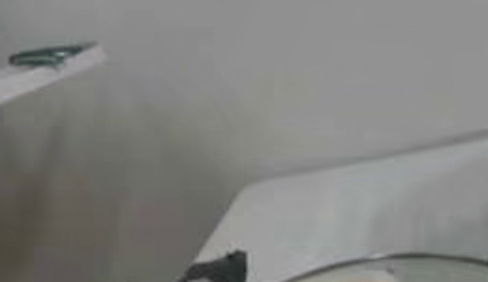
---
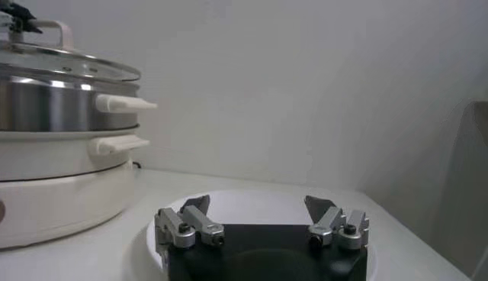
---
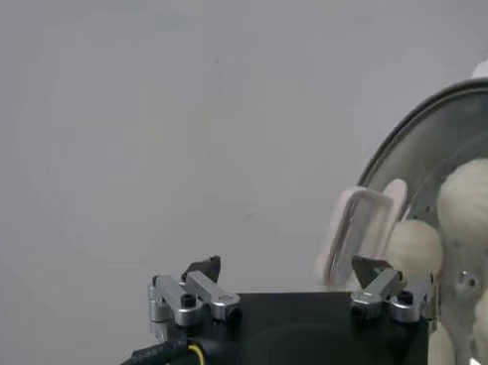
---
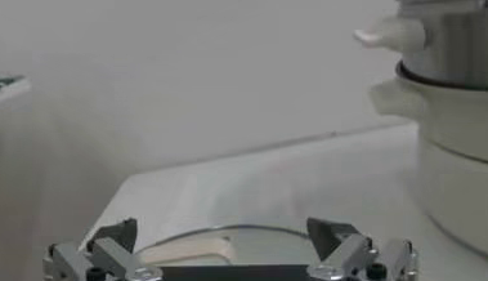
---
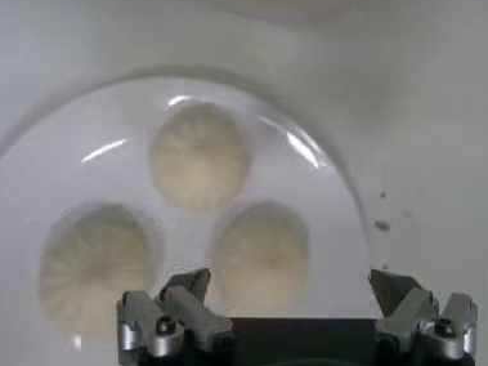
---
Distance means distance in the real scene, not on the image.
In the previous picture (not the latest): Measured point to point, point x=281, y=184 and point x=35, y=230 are 53.9 cm apart.
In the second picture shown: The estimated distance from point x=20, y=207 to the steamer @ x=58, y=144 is 8.4 cm.
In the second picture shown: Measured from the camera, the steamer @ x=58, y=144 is 30.9 cm away.
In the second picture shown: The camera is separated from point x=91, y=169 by 34.7 cm.
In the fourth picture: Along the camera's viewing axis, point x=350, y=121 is 72.9 cm out.
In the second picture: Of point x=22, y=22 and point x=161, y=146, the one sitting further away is point x=161, y=146.
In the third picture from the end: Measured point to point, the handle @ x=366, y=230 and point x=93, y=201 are 44.6 cm apart.
